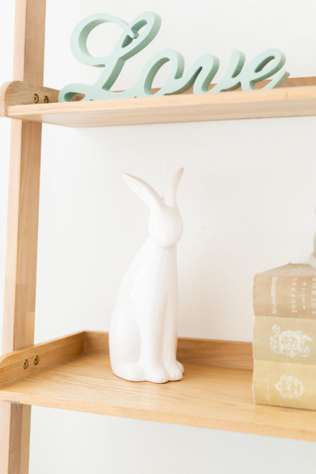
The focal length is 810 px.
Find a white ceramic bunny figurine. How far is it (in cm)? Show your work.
Position in the image: (151, 295)
Edge pixels: (141, 380), (179, 170)
Span in pixels = √((179 − 141)² + (380 − 170)²) = 213 px
Physical span ≈ 27.0 cm
Distance = focal length × physical span ÷ span in pixels = 810 × 27.0 ÷ 213 = 102.7 cm
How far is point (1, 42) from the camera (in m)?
1.23
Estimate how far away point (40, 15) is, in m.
1.08
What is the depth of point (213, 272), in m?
1.12
